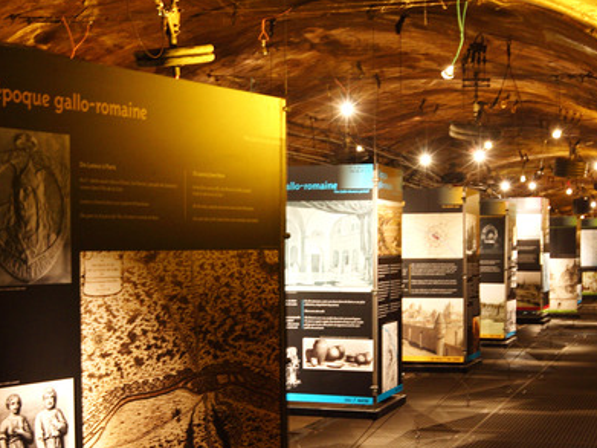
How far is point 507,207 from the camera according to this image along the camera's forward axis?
678 inches

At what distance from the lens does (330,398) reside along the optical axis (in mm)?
9408

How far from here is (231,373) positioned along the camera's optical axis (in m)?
4.30

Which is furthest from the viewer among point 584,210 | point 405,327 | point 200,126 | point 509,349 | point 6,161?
point 584,210

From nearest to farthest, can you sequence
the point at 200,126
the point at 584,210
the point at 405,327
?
1. the point at 200,126
2. the point at 405,327
3. the point at 584,210

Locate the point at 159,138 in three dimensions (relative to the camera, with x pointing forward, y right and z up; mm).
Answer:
(3976, -612, 377)

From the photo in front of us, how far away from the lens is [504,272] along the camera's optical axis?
16.6 meters

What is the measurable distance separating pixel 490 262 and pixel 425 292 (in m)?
4.04

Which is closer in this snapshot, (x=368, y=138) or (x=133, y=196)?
(x=133, y=196)

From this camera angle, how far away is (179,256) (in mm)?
4050

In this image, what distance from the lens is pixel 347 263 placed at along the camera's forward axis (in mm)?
9304

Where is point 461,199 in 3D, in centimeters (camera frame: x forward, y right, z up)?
(1301, 239, 36)

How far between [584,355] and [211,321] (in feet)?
38.9

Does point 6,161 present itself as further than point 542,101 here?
No

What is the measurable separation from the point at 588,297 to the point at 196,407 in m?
29.8

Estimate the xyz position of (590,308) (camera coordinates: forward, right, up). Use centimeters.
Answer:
(2683, 884, -255)

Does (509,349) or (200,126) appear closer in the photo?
(200,126)

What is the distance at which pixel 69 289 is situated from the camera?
3.66 m

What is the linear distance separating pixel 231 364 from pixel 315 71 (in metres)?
8.42

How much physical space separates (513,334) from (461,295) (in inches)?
184

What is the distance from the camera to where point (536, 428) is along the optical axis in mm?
8877

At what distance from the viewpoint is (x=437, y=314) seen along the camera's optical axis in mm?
13074

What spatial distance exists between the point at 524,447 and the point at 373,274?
7.53 ft
